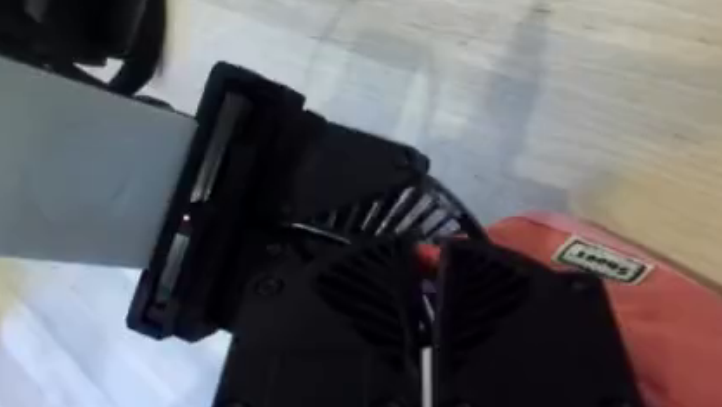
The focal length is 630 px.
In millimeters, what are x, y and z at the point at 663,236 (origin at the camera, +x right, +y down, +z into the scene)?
(141, 15, 284)

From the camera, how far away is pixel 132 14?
235mm

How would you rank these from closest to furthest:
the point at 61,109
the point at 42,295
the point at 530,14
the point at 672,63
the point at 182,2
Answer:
the point at 61,109
the point at 672,63
the point at 530,14
the point at 182,2
the point at 42,295

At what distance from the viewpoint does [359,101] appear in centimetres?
41.5

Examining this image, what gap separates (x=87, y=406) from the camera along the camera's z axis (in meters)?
0.537

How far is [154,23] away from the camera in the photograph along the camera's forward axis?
238 millimetres

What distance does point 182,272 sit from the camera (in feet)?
0.754

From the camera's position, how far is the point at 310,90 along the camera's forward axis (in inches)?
17.49

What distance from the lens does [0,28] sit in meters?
0.222

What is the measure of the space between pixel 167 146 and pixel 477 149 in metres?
0.187

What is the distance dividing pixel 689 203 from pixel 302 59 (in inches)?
11.04

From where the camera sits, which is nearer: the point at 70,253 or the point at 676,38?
the point at 70,253

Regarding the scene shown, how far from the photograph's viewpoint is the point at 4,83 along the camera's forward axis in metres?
0.177

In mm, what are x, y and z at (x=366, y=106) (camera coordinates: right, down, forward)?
(4, -63, 410)

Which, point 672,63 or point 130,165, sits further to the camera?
point 672,63

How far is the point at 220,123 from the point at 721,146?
0.218 meters

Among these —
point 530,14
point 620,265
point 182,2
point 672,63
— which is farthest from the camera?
point 182,2

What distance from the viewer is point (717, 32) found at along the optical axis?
284 millimetres

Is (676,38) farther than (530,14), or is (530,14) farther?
(530,14)

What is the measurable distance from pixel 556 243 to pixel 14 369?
21.62 inches

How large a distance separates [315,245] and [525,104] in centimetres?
16.6

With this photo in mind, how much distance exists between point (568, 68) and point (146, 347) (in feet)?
1.223

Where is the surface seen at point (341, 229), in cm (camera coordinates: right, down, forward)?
(-0.7, 0.9, 23.4)
